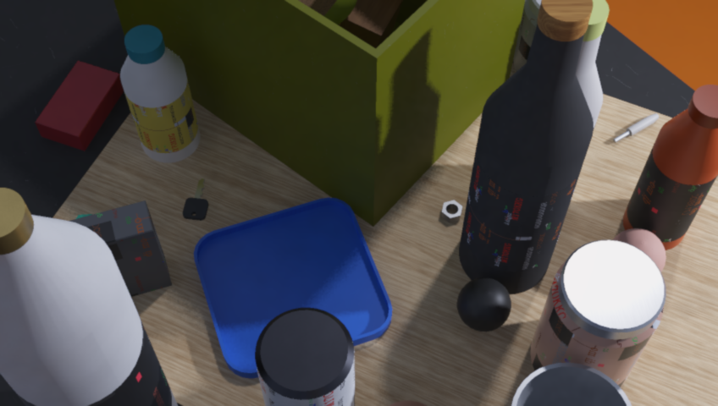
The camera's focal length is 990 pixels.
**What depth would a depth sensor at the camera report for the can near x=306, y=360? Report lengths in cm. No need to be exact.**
65 centimetres

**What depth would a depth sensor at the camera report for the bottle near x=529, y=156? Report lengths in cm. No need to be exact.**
65 centimetres

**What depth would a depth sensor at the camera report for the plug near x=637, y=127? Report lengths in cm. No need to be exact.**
89 centimetres

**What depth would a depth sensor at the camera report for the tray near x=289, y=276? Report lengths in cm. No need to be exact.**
82 centimetres

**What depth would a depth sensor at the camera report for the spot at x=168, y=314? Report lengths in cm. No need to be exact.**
80 centimetres

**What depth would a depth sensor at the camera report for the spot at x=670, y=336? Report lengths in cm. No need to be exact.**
79 centimetres

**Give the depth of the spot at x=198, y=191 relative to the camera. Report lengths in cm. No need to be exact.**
86 centimetres

